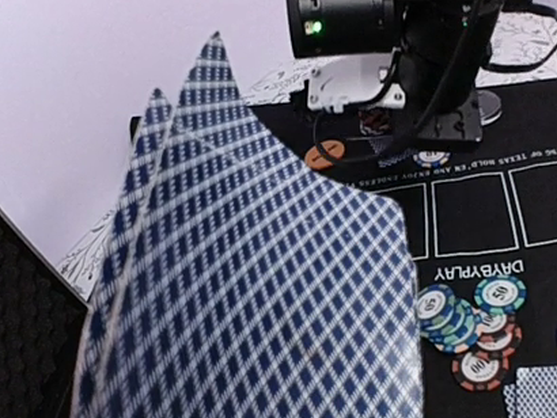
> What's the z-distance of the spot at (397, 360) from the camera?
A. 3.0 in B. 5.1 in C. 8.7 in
A
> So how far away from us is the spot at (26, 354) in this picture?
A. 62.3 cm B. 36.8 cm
B
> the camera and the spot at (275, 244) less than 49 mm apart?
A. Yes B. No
B
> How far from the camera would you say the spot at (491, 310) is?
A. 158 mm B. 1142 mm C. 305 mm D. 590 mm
C
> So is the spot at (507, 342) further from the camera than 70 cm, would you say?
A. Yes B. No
B
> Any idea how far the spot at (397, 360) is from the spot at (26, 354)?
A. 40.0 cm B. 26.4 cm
A
